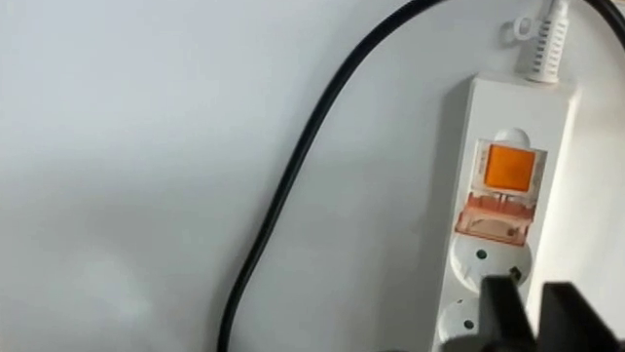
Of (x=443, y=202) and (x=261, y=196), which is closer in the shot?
(x=443, y=202)

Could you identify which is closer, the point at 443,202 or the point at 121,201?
the point at 443,202

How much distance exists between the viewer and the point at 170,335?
48.3cm

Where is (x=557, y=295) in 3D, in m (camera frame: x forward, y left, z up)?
(0.153, -0.055, -0.027)

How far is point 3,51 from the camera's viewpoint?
465 mm

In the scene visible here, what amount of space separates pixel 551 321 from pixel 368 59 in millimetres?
239

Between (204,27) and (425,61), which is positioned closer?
(425,61)

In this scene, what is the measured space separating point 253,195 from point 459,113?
0.134 metres

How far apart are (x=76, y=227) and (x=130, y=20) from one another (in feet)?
0.469

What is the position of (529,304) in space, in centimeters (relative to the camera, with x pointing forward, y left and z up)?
(34.3, -10.8, -6.4)

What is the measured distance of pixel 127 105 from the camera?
1.453 feet

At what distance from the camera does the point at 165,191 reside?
451 millimetres

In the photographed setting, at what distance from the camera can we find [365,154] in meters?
0.392

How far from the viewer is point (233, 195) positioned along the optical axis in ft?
1.420

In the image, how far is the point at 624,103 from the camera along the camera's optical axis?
0.332 metres

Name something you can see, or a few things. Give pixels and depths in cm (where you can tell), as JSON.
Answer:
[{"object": "white counter", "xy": [111, 207], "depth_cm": 47.0}, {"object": "extension cord", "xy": [524, 89]}]

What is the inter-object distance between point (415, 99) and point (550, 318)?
227mm

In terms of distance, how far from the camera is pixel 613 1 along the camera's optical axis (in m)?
0.323
